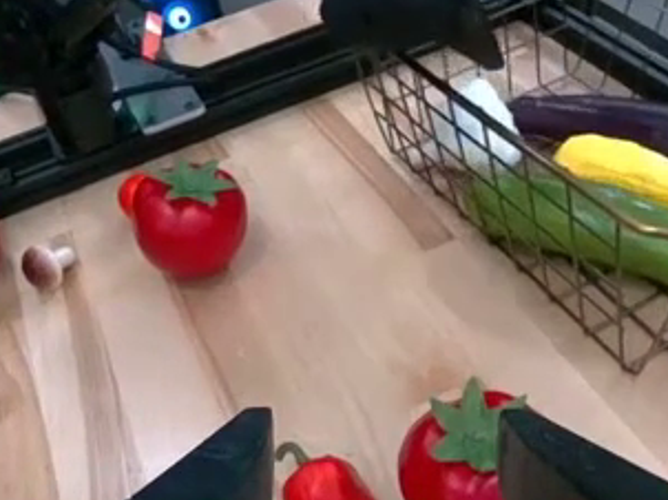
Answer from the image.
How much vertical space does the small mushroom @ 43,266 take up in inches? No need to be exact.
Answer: 1
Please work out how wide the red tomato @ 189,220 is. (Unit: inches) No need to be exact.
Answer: 3
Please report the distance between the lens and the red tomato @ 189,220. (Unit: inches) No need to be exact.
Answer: 16
